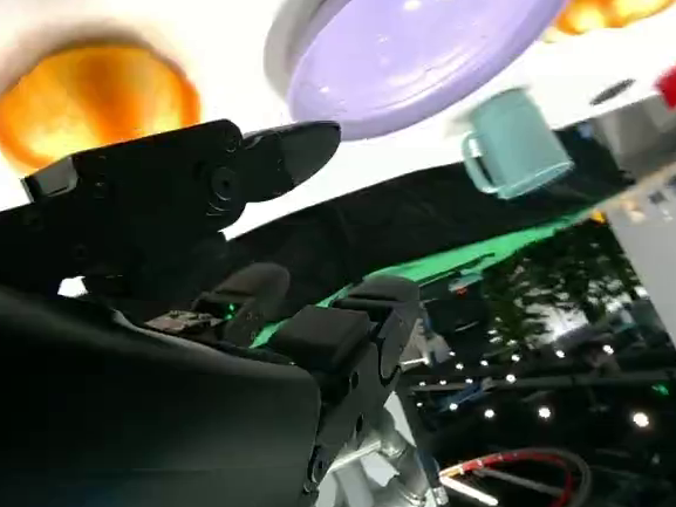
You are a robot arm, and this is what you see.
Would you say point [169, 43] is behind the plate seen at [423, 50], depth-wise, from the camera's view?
nope
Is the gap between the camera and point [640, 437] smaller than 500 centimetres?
yep
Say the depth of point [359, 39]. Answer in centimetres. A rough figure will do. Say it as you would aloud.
twenty-nine centimetres
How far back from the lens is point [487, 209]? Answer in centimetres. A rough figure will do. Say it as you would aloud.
one hundred centimetres
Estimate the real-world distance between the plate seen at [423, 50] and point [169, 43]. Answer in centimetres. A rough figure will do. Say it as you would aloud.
eighteen centimetres
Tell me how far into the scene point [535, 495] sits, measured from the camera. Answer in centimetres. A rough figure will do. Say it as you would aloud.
three hundred seventy-six centimetres
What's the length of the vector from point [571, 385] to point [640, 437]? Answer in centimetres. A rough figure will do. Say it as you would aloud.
sixty-five centimetres
